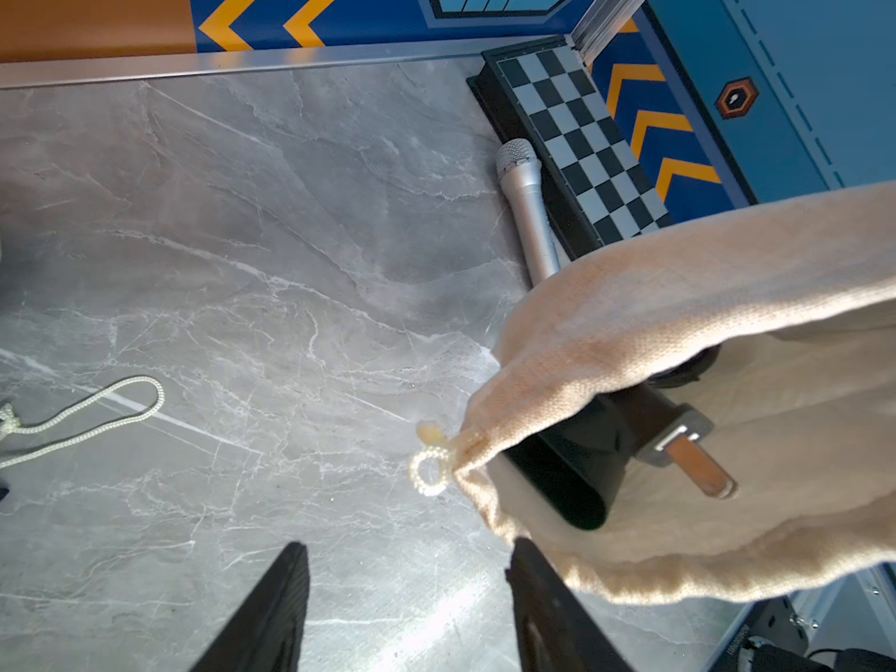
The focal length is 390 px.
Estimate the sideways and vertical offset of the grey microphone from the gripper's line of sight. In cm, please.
right 11.7 centimeters, up 5.7 centimeters
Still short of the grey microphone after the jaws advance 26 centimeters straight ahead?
yes
